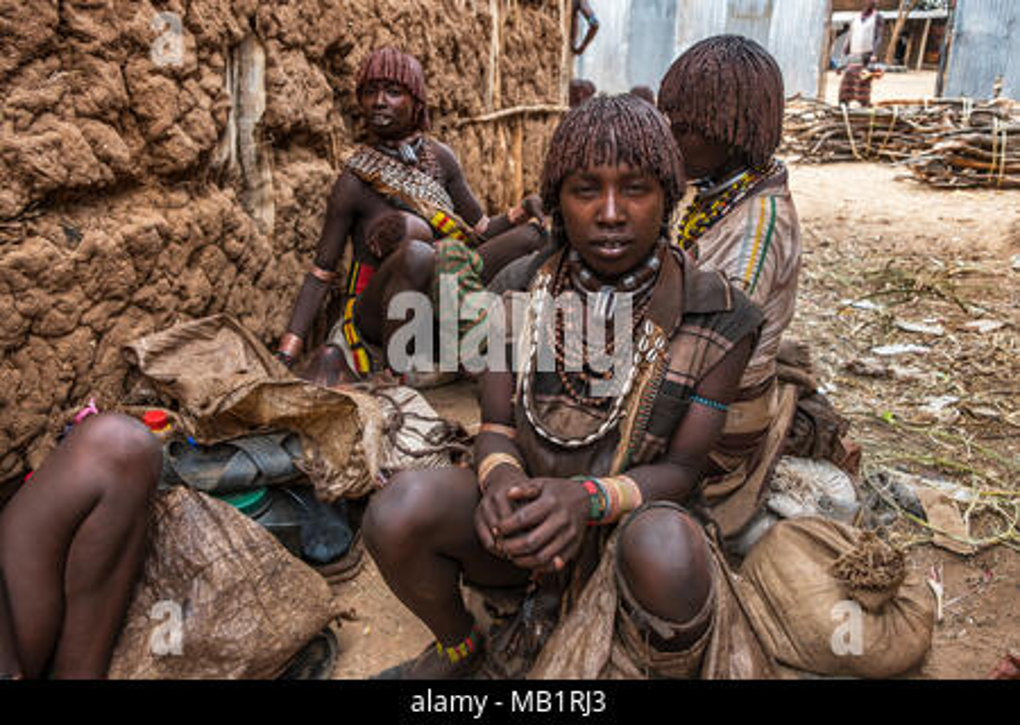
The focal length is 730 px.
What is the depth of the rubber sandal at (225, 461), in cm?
208.6
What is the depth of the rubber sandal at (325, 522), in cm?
216.6
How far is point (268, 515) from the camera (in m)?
2.125
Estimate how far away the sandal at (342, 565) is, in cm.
214.8
